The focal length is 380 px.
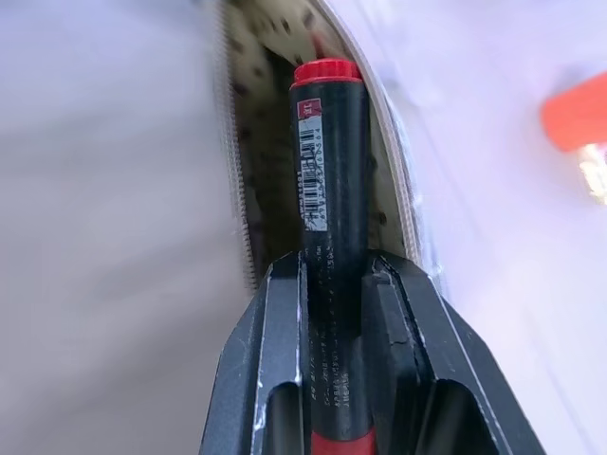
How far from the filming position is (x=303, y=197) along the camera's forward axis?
9.1 centimetres

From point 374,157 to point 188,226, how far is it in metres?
0.10

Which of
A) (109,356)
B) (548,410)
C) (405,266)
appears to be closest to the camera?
(405,266)

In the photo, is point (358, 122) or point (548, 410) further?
point (548, 410)

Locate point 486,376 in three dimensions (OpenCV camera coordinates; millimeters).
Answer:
(30, 23, 58)

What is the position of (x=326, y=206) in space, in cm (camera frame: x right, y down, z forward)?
(0.7, -0.5, 8.9)

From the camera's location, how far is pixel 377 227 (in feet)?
0.33

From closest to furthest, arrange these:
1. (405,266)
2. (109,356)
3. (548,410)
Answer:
(405,266) < (109,356) < (548,410)

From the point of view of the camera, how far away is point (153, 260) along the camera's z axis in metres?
0.16

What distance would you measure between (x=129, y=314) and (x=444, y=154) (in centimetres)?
22.4

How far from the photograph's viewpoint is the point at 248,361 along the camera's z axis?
0.199 ft

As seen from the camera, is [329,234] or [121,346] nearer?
[329,234]

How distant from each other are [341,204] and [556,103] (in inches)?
13.01

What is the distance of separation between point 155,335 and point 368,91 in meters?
0.13

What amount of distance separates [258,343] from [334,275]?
0.105 feet

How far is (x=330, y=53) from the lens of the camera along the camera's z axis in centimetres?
10.4

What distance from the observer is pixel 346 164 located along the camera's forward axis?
0.09 meters

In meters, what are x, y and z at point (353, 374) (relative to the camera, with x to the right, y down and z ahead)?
(0.014, 0.037, 0.094)

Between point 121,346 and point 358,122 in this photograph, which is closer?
point 358,122

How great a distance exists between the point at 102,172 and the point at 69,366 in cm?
7.9

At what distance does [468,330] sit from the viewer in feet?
0.21

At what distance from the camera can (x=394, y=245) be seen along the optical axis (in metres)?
0.10

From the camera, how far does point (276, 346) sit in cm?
6.2
